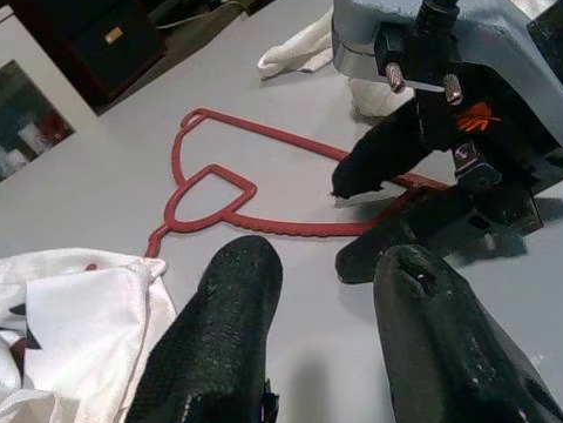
**How far do you reckon the point at (76, 385) is from the point at (283, 161) in millimeters? Answer in a sentence.**
A straight line from the point at (76, 385) to the point at (283, 161) would be 192 mm long.

**How much farther than the point at (283, 161) is the point at (1, 106) from the camera in millimeters? Answer in a sentence.**
Seen from the camera, the point at (1, 106) lies further off than the point at (283, 161) by about 687 mm.

**Depth to the point at (507, 14), please. In millimeters, please. Answer in a sentence.**
Judging by eye, the point at (507, 14) is 148 mm from the camera.

